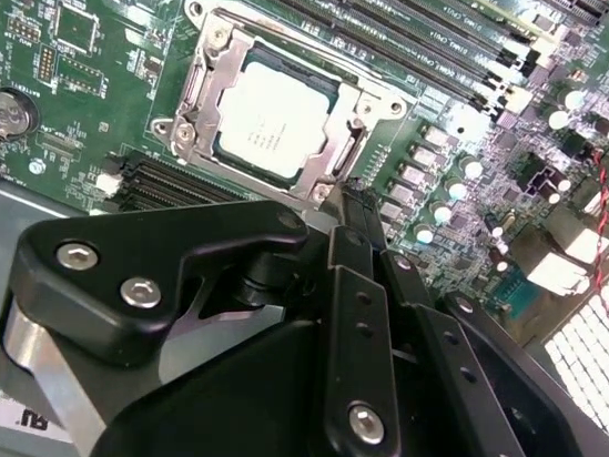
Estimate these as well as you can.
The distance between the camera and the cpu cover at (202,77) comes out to 19.1 cm.
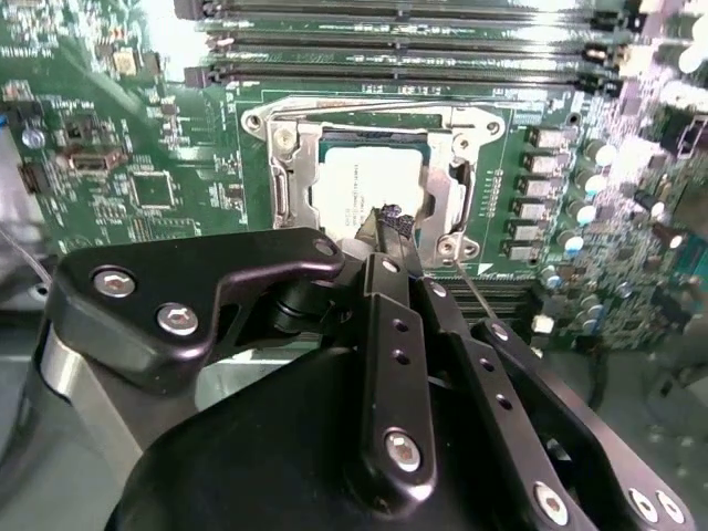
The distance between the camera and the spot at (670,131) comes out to 17.0 cm.
